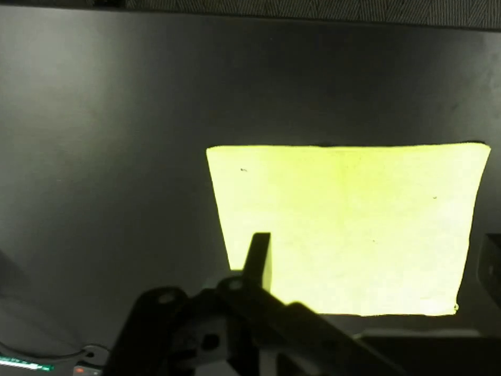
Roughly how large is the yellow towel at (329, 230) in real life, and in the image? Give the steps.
Physical span ≈ 35.8 cm
Edges: (223, 232), (470, 229)
Apparent span = √((470 − 223)² + (232 − 229)²) = 247 px
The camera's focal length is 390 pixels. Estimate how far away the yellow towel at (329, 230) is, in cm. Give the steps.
Depth = focal length × physical span / apparent span = 390 × 35.8 / 247 = 56.5 cm
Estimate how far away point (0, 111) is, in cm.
48.1
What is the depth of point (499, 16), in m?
1.072
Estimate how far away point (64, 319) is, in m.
0.693
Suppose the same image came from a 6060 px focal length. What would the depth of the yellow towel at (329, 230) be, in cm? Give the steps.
Depth = focal length × physical span / apparent span = 6060 × 35.8 / 247 = 878.3 cm
